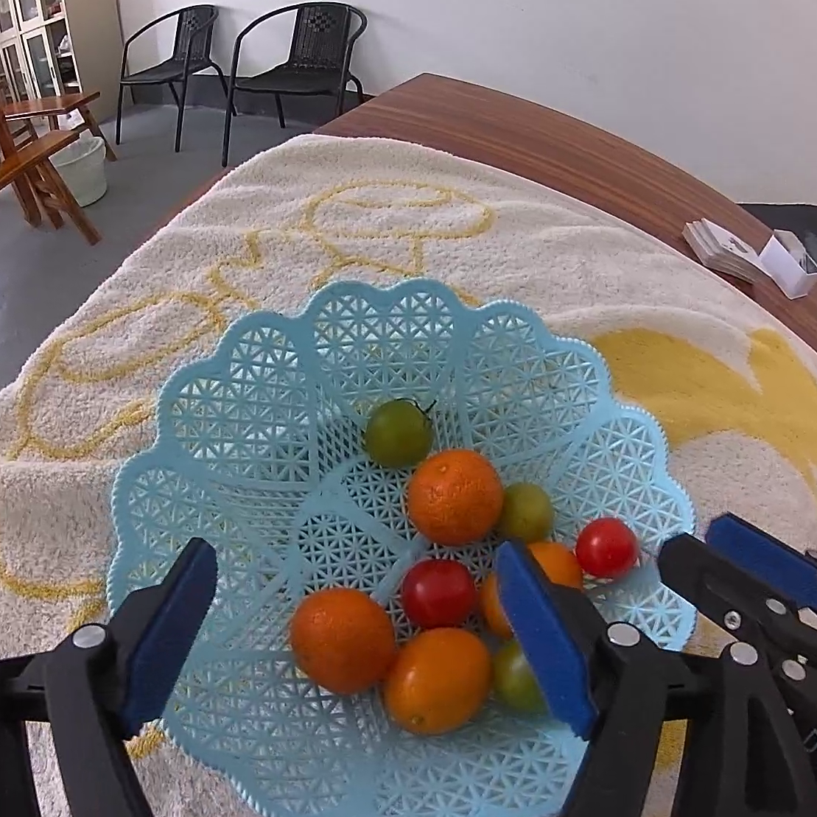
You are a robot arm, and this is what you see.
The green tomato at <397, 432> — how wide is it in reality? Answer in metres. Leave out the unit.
0.030

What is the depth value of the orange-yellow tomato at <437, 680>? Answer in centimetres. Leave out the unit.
13.0

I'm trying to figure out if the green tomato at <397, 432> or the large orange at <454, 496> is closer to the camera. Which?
large orange

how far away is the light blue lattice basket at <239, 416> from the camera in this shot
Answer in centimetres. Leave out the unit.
18.5

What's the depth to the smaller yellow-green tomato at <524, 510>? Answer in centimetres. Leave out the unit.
16.9

